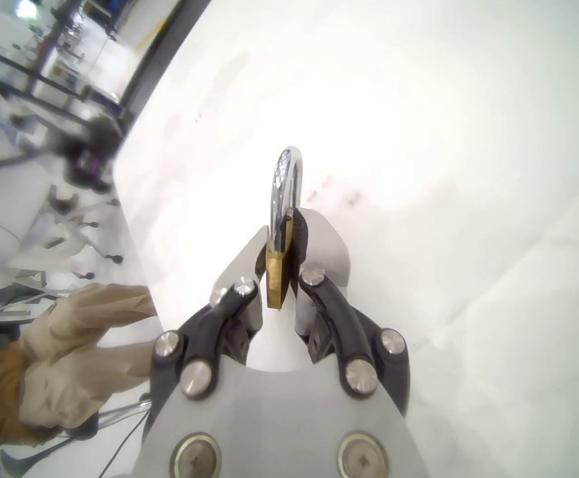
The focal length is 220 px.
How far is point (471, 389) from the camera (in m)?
0.09
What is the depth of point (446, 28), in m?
0.12
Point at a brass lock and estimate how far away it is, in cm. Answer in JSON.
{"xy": [280, 218], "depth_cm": 9.0}
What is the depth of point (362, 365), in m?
0.06
